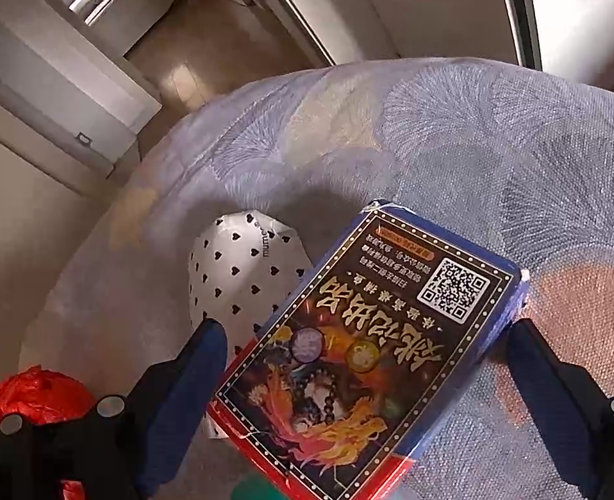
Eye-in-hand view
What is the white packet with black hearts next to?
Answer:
It is next to the printed box, which partly covers it.
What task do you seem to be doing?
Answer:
Picking up a printed box
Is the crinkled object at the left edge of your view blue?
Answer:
No, the crinkled object at the left edge is red.
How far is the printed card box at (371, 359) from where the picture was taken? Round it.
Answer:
10 centimeters, roughly.
